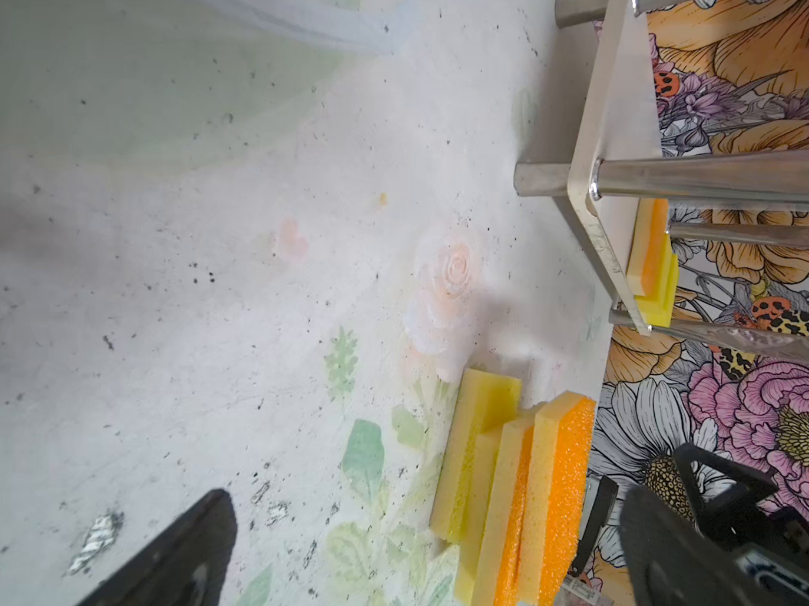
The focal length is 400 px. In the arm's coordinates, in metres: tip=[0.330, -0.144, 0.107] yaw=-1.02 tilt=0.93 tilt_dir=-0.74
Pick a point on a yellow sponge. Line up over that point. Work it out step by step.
Yellow sponge: at (489, 392)
Going straight down, the gripper lands at: (229, 387)
Offset right in the picture ~ 0.176 m
Offset up in the picture ~ -0.069 m
Picture right, in the arm's axes = (cos(yaw), sin(yaw)) = (cos(-1.02), sin(-1.02)) = (0.523, -0.852)
Picture up, in the arm's axes = (-sin(yaw), cos(yaw)) = (0.852, 0.523)
Move = offset right * picture right + offset up * picture up = 0.176 * (0.523, -0.852) + (-0.069) * (0.852, 0.523) = (0.033, -0.186) m
New position = tip + move = (0.330, -0.144) + (0.033, -0.186) = (0.363, -0.330) m
Length of the move = sqrt(0.033**2 + (-0.186)**2) = 0.189 m
Lined up to begin with (within 0.02 m)? 0.189 >= 0.02, so no
